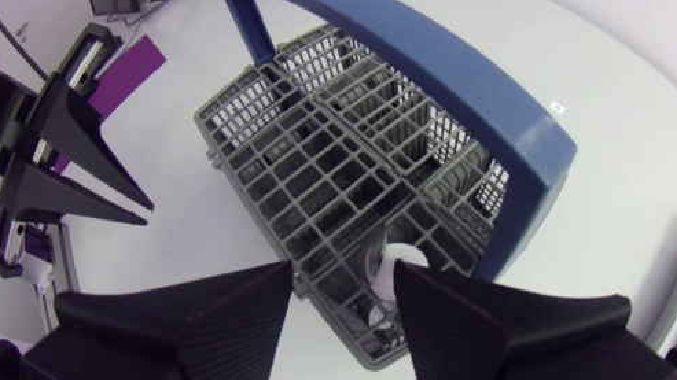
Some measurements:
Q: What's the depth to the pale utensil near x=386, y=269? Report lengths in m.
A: 0.130
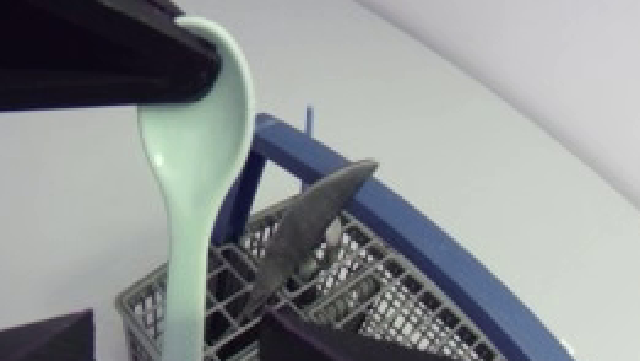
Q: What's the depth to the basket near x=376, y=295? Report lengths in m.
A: 0.295
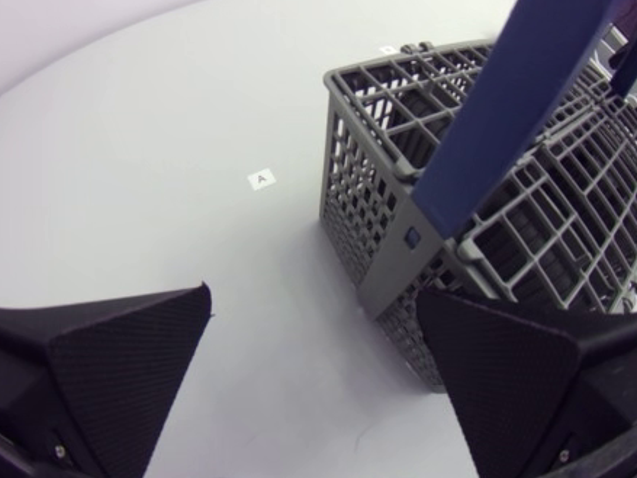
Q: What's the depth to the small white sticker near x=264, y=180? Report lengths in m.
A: 0.241
